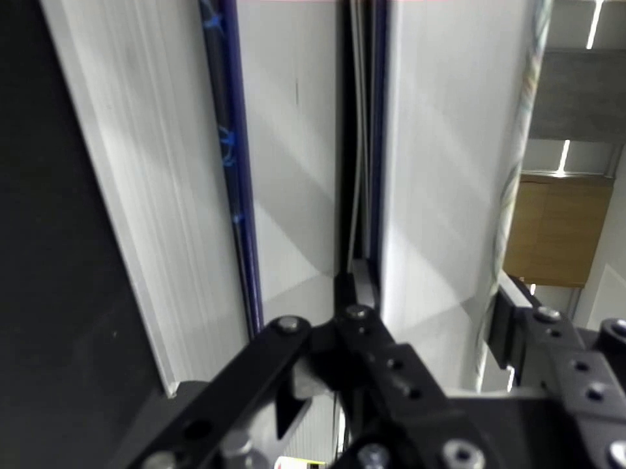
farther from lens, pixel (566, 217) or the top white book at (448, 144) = pixel (566, 217)
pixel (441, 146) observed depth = 0.13 m
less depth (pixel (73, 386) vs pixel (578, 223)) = pixel (73, 386)
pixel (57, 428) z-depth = 0.15 m
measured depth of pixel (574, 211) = 3.77 m
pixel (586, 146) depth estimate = 3.74 m
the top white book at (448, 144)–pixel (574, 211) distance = 4.28 m
